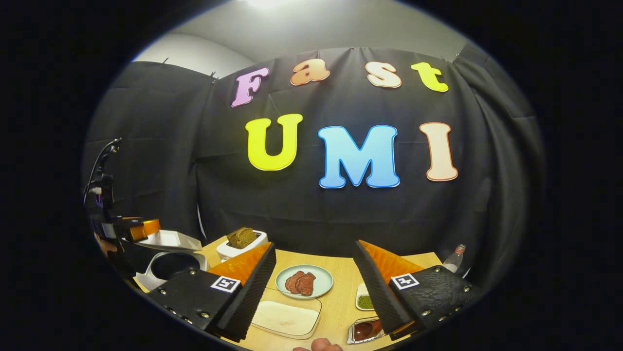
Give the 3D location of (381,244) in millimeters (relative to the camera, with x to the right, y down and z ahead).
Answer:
(314, 342, 601)

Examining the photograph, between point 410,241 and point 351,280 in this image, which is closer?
point 351,280

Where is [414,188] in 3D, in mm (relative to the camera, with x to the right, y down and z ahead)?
(438, 50, 564)

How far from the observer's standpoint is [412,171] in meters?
0.567

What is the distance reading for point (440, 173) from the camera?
0.517m

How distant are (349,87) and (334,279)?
96.6 centimetres

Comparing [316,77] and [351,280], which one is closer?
[351,280]

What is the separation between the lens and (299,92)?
710mm

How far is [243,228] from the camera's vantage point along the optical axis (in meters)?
0.497

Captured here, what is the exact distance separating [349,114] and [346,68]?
1.208ft

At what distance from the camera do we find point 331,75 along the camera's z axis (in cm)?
66.7

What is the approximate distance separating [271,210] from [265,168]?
23.8 cm

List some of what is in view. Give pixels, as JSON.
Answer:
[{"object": "cooker", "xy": [170, 263]}, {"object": "wooden table", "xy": [336, 312]}, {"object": "lid", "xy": [170, 240]}, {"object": "brown wooden spoon", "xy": [362, 331]}, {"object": "bottle", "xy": [452, 258]}]

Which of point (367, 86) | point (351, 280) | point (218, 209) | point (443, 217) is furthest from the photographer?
point (218, 209)

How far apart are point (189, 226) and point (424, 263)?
1.269 m

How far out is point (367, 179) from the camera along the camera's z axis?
0.625 meters

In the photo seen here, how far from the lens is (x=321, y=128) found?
0.680 metres

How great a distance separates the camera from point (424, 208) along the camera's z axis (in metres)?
0.546
